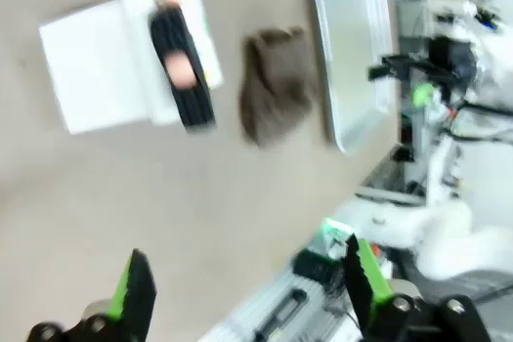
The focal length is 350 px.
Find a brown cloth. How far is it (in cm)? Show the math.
Location: (278, 92)
Edges: (278, 29), (278, 139)
Apparent size = 139 - 29 = 110 px
Physical size ≈ 15.9 cm
Depth = focal length × physical size / apparent size = 350 × 15.9 / 110 = 50.6 cm
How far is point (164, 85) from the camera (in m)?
0.264
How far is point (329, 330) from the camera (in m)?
1.023
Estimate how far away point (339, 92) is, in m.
0.677
